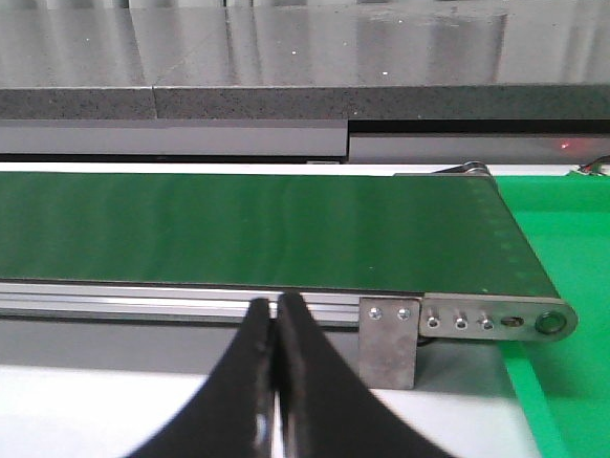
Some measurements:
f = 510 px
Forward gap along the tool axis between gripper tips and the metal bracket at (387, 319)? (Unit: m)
0.153m
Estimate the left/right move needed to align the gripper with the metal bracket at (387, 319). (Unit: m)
Right: 0.062m
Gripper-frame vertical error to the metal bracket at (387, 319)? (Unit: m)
Down: 0.098m
